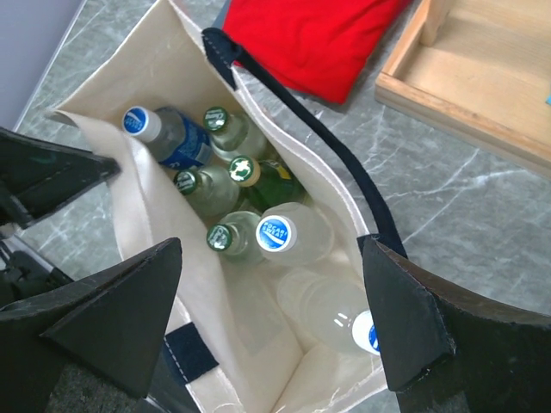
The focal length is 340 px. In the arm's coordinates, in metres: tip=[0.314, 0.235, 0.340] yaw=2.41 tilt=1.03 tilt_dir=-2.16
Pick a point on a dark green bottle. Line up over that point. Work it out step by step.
Dark green bottle: at (270, 185)
Where the gripper would land: (337, 250)
Offset right in the picture ≈ -0.057 m
Offset up in the picture ≈ 0.068 m
Picture right, in the arm's axes = (cos(yaw), sin(yaw)) = (cos(2.41), sin(2.41)) = (-0.744, 0.668)
Picture up, in the arm's axes = (-sin(yaw), cos(yaw)) = (-0.668, -0.744)
Move = offset right × picture right + offset up × picture up = -0.057 × (-0.744, 0.668) + 0.068 × (-0.668, -0.744) = (-0.003, -0.089) m
New position = tip + move = (0.314, 0.235) + (-0.003, -0.089) = (0.311, 0.146) m
Length of the move = √((-0.003)² + (-0.089)²) = 0.089 m
Lined up to begin with (within 0.02 m)? 0.089 ≥ 0.02, so no
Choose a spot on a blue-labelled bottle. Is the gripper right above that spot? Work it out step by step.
Blue-labelled bottle: at (175, 139)
Where the gripper would land: (337, 250)
Offset right in the picture ≈ -0.148 m
Offset up in the picture ≈ 0.113 m
Picture right, in the arm's axes = (cos(yaw), sin(yaw)) = (cos(2.41), sin(2.41)) = (-0.744, 0.668)
Picture up, in the arm's axes = (-sin(yaw), cos(yaw)) = (-0.668, -0.744)
Move = offset right × picture right + offset up × picture up = -0.148 × (-0.744, 0.668) + 0.113 × (-0.668, -0.744) = (0.035, -0.183) m
New position = tip + move = (0.314, 0.235) + (0.035, -0.183) = (0.349, 0.052) m
Length of the move = √(0.035² + (-0.183)²) = 0.186 m
Lined up (within 0.02 m)? 0.186 ≥ 0.02, so no
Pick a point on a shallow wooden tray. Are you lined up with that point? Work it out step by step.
Shallow wooden tray: at (467, 72)
Where the gripper would land: (337, 250)
Offset right in the picture ≈ 0.178 m
Offset up in the picture ≈ 0.234 m
Picture right, in the arm's axes = (cos(yaw), sin(yaw)) = (cos(2.41), sin(2.41)) = (-0.744, 0.668)
Picture up, in the arm's axes = (-sin(yaw), cos(yaw)) = (-0.668, -0.744)
Move = offset right × picture right + offset up × picture up = 0.178 × (-0.744, 0.668) + 0.234 × (-0.668, -0.744) = (-0.289, -0.055) m
New position = tip + move = (0.314, 0.235) + (-0.289, -0.055) = (0.025, 0.180) m
Length of the move = √((-0.289)² + (-0.055)²) = 0.294 m
Lined up (within 0.02 m)? 0.294 ≥ 0.02, so no
